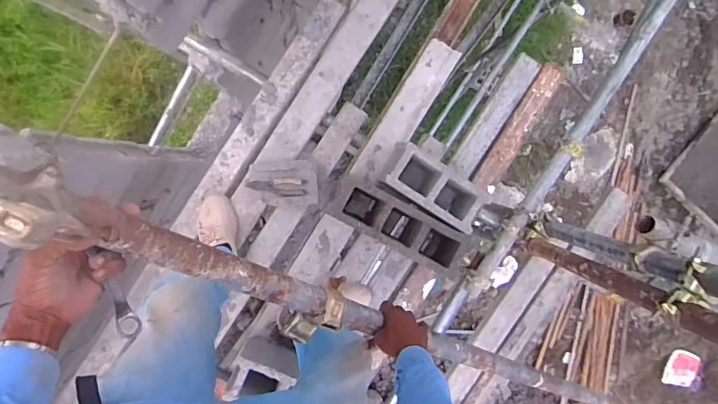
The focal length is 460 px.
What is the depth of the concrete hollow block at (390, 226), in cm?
133.3
